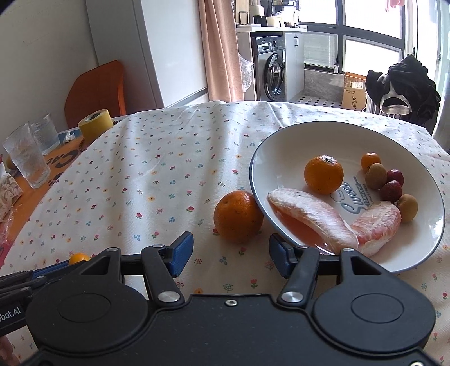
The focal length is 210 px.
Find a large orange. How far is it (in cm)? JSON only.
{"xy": [238, 215], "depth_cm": 15.8}
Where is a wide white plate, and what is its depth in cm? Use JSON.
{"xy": [280, 159], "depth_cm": 21.9}
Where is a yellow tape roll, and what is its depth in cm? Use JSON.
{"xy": [92, 126], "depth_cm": 36.6}
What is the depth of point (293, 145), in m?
0.231
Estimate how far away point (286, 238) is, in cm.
12.5
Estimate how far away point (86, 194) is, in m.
0.245
